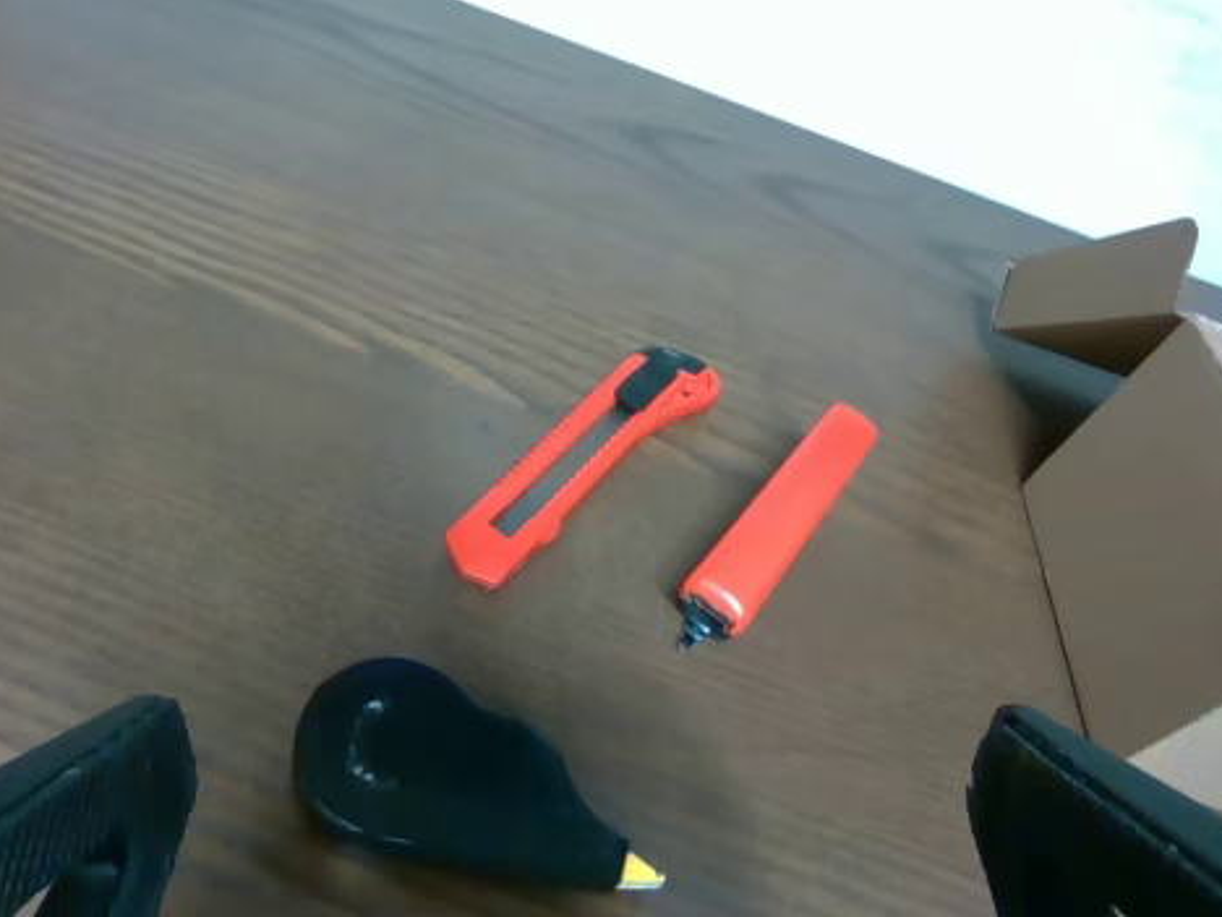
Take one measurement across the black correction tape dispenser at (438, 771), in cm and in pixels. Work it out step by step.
True size ≈ 8.2 cm
Edges: (299, 725), (616, 831)
Size in the image = √((616 - 299)² + (831 - 725)²) = 334 px
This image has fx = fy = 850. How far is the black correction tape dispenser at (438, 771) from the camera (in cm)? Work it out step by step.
Distance = focal length × true size / size in the image = 850 × 8.2 / 334 = 20.9 cm
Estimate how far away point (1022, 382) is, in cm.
43.0
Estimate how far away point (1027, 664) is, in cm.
30.4
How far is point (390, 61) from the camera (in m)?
0.473
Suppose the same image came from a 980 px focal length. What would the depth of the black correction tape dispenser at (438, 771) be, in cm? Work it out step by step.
Distance = focal length × true size / size in the image = 980 × 8.2 / 334 = 24.1 cm
